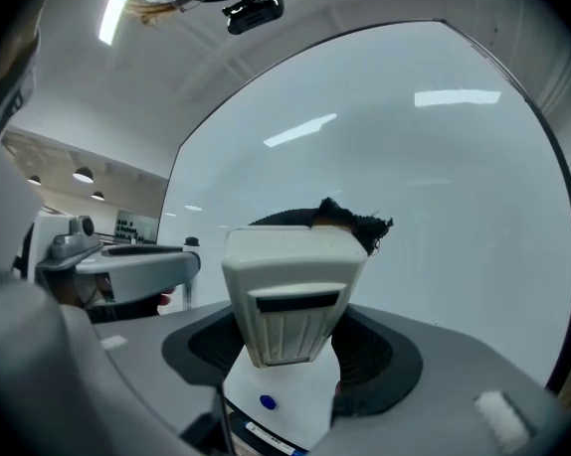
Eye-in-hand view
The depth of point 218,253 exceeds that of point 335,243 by twenty-two centimetres.
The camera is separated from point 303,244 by six centimetres.
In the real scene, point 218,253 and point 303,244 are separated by twenty-seven centimetres, point to point.
